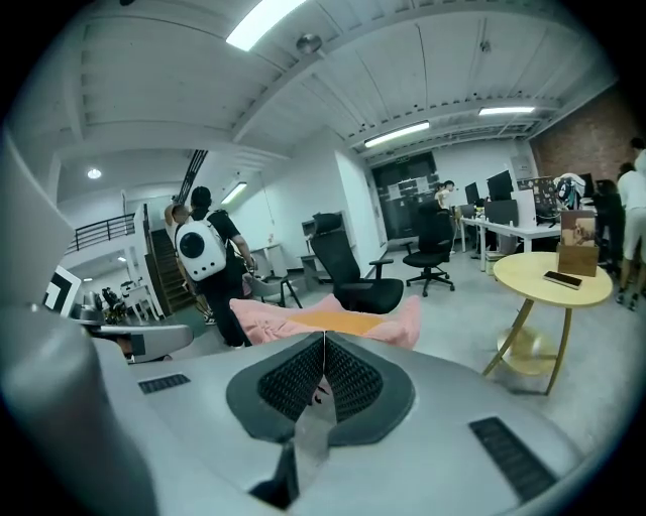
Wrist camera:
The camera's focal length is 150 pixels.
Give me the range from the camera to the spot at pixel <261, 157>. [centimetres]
267.7 cm
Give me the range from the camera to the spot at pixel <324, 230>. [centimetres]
132.8 cm
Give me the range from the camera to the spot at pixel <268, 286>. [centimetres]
154.1 cm
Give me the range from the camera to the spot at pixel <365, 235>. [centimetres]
291.1 cm
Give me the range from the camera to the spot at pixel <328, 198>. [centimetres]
254.5 cm
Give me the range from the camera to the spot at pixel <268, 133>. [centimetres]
200.6 cm
